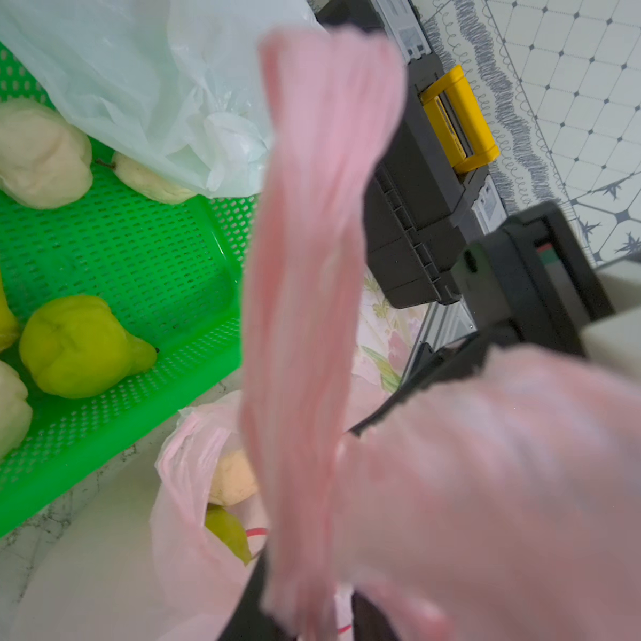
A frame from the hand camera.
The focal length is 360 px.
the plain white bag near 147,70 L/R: left
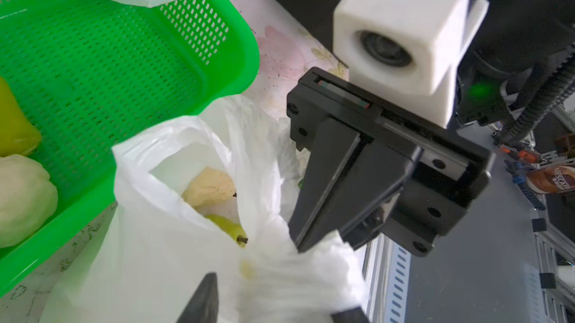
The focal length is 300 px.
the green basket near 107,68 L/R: left
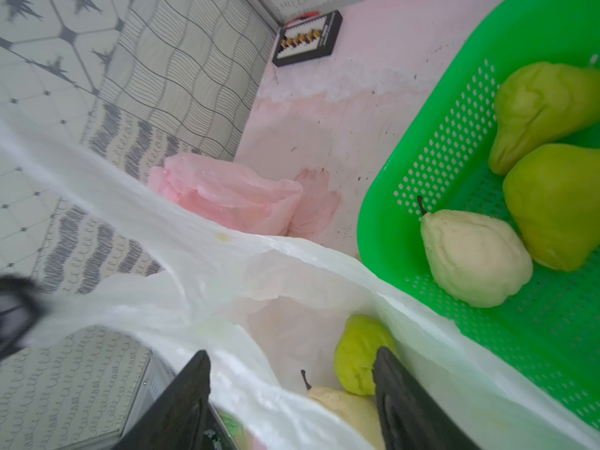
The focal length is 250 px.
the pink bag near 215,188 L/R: left
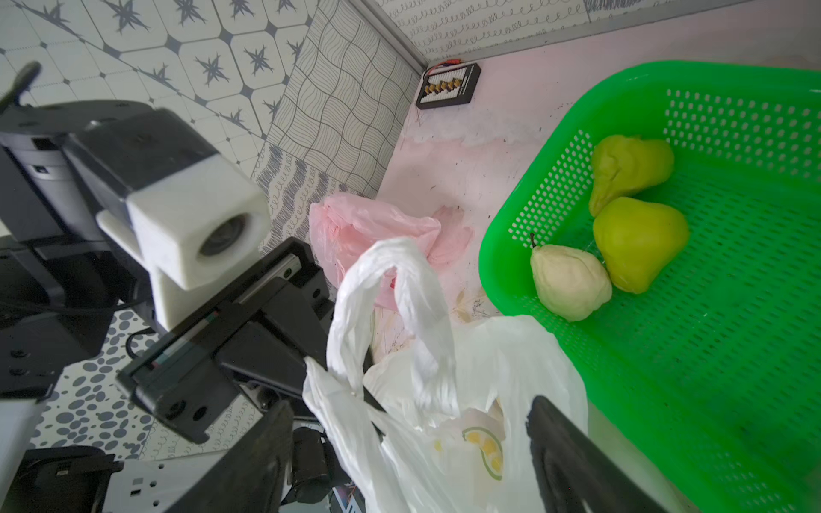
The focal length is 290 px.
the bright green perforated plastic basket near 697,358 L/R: right
